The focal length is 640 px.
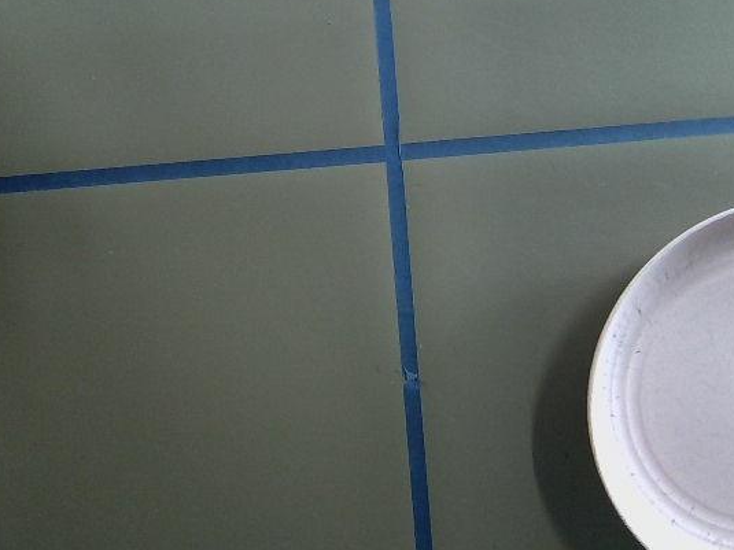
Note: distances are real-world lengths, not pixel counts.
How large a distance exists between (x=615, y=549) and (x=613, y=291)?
0.511 feet

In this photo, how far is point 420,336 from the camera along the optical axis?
0.38 metres

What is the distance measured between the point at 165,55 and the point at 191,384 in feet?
0.65

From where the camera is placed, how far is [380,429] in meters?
0.39

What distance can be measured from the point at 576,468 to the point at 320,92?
0.893 feet

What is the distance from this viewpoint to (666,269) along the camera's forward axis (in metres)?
0.36

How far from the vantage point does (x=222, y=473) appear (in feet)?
1.27

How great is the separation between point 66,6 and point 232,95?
0.11 m

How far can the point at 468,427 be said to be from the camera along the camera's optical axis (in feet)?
1.26

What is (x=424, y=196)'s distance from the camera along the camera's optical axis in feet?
1.25

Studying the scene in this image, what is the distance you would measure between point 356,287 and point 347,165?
0.07m

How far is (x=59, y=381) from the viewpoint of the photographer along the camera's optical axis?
0.39m

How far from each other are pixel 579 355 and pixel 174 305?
9.63 inches

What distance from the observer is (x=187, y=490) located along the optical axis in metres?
0.39

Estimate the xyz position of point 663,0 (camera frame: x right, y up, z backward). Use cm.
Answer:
(17.3, 16.0, -37.3)

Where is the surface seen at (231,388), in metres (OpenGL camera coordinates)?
(-0.082, -0.069, -0.385)

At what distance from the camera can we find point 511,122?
1.238ft

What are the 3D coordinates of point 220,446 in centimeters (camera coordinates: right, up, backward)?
(-8.9, -10.4, -38.7)
